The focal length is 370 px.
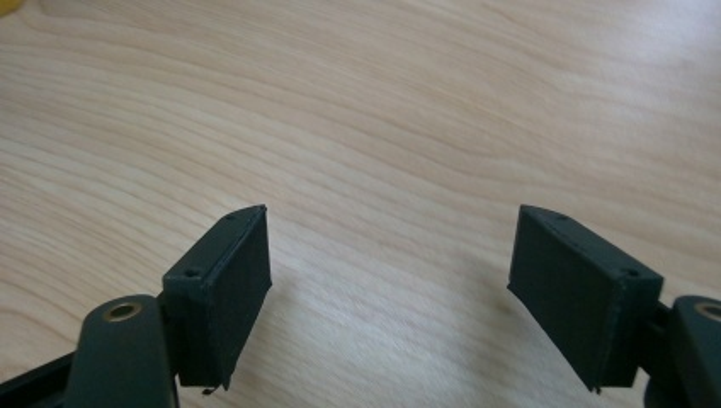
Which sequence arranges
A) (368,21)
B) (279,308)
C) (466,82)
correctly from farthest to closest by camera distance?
1. (368,21)
2. (466,82)
3. (279,308)

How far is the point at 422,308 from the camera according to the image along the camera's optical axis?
4.32 inches

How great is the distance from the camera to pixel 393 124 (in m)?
0.148

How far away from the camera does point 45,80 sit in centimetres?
15.7

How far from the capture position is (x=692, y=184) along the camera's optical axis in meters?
0.135

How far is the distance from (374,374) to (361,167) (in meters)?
0.069

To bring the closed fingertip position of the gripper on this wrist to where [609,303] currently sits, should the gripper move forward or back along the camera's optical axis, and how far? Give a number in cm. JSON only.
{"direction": "back", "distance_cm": 4.8}

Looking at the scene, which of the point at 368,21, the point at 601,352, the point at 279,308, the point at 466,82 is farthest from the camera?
the point at 368,21

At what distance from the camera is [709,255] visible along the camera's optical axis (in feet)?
0.396

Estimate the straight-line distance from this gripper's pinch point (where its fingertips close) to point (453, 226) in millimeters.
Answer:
25

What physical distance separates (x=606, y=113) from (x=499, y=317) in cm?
10.3

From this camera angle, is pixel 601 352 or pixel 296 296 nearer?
pixel 601 352

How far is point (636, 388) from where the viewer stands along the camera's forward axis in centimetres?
8.6

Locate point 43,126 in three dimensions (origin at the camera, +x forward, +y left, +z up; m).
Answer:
(0.145, 0.125, 0.031)

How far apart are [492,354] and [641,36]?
6.91 inches

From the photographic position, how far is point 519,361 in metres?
0.105

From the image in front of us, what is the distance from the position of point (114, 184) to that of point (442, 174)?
11.9 centimetres

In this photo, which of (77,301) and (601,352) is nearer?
(601,352)

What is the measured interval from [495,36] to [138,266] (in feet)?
0.587

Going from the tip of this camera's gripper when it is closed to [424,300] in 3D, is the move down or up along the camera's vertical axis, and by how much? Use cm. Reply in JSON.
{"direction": "down", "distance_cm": 2.2}

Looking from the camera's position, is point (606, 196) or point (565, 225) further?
point (606, 196)

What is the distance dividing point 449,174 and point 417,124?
2.6 centimetres

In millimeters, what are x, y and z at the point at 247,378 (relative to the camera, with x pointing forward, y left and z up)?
(102, 31, -49)

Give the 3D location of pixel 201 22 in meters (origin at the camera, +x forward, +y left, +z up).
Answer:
(0.179, 0.077, 0.088)

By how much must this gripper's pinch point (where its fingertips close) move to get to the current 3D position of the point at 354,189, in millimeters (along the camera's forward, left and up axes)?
(17, 10, 11)

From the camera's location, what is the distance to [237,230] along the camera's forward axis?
81 mm

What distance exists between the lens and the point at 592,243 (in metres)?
0.074
